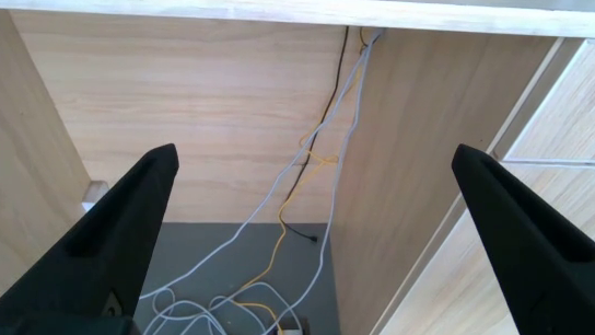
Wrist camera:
<question>How much farther than the point at (572, 150) is the point at (383, 292) from the camera?</question>
<answer>293 millimeters</answer>
<question>Is the distance from the camera to the point at (419, 277) smaller than the distance from the camera to the point at (258, 54)? Return a boolean.</question>
<answer>true</answer>
<question>Give the depth of the point at (303, 115) relative to the camera.</question>
<answer>913 millimeters</answer>
